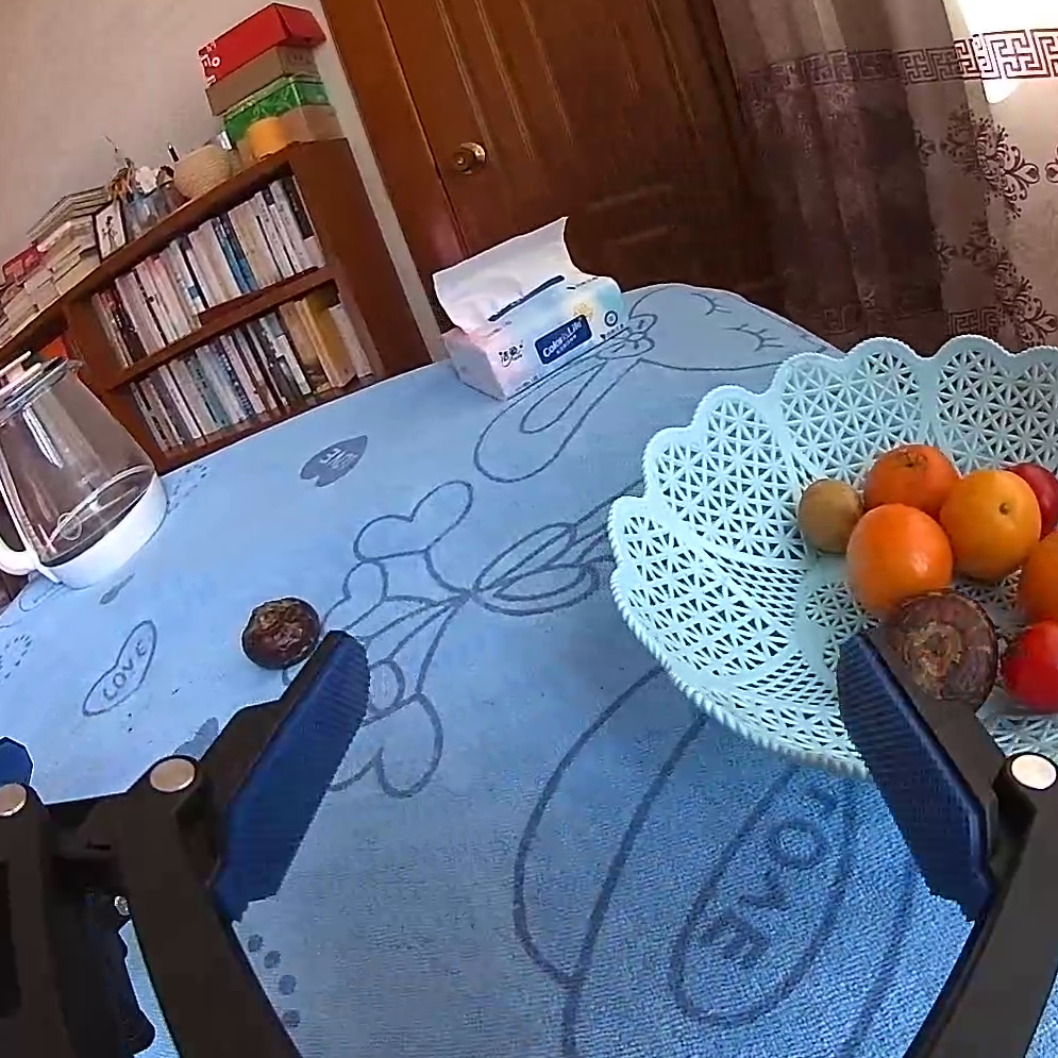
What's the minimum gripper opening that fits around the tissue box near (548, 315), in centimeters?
It measures about 13.7 centimeters.
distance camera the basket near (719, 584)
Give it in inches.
8.9 inches, roughly.
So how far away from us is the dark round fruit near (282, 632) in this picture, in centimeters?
Depth: 28.5 centimeters.
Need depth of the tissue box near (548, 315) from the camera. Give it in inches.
Its depth is about 19.3 inches.
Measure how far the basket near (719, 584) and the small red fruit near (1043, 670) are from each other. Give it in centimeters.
11.6 centimeters or so.
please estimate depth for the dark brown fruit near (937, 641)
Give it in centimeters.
Estimated at 16.4 centimeters.
